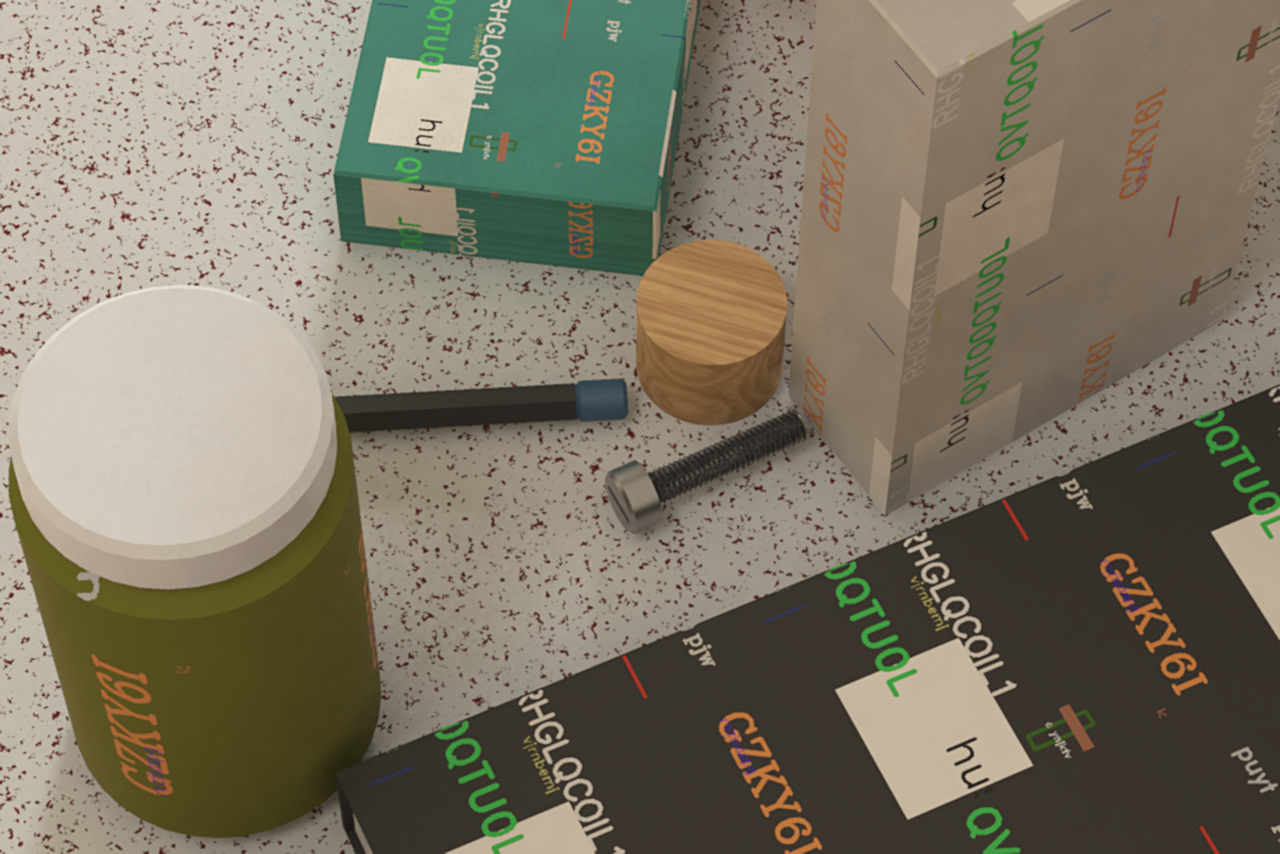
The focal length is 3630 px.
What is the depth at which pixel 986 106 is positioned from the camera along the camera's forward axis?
69.9cm

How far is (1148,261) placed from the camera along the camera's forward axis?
79.6 centimetres

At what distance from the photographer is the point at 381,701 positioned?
792mm

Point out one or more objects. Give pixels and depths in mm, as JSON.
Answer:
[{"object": "jar", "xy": [197, 558], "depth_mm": 674}]

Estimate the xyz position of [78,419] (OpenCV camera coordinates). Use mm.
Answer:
(-106, -1, 686)

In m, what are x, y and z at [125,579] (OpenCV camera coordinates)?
(-0.096, 0.029, 0.681)

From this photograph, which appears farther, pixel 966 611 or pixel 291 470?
pixel 966 611

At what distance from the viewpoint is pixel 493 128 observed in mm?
838

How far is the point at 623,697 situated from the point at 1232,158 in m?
0.175

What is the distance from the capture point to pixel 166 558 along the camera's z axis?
0.673m

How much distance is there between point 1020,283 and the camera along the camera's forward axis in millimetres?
766

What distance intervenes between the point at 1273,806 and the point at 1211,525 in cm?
6.7

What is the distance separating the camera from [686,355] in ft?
2.654

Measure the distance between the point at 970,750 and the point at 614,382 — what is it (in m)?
0.128

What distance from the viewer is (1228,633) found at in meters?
0.771

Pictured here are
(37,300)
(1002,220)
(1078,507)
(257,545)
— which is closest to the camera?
(257,545)

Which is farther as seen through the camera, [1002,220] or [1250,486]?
[1250,486]

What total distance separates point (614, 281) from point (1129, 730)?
0.172 m
